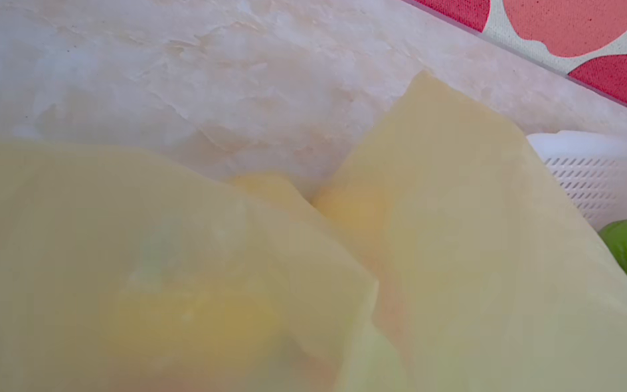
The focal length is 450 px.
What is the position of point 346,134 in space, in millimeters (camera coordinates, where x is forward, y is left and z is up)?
(407, -33, 52)

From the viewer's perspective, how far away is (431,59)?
0.490 m

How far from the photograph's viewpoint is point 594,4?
1.718ft

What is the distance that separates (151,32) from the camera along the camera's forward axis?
0.393 metres

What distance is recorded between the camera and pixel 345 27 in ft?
1.535

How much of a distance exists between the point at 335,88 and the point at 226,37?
102mm

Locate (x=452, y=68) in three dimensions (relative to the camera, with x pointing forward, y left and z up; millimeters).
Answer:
(497, -161, 137)

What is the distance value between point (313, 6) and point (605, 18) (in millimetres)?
384

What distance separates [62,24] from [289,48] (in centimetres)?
17.3

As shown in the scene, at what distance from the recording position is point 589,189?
0.390 meters

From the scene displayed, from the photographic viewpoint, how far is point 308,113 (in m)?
0.404

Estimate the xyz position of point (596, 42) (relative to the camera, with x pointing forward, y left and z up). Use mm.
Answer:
(562, -387, 197)

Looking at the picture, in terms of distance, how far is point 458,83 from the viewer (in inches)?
19.20

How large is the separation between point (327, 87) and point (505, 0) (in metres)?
0.291

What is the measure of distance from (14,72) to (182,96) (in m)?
0.104

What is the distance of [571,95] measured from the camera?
550 millimetres

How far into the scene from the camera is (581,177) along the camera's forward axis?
371 millimetres

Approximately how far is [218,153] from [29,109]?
11.9cm
